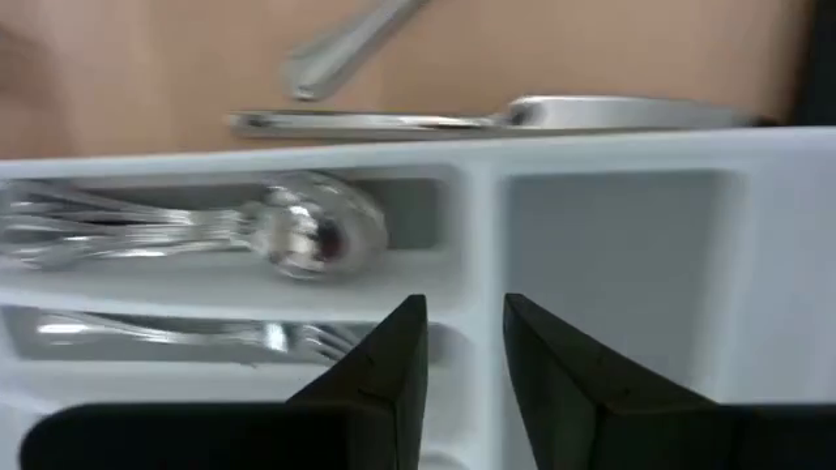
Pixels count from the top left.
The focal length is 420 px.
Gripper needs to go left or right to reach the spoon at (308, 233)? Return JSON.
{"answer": "left"}

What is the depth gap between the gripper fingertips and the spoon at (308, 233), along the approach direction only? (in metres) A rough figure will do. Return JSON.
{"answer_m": 0.05}

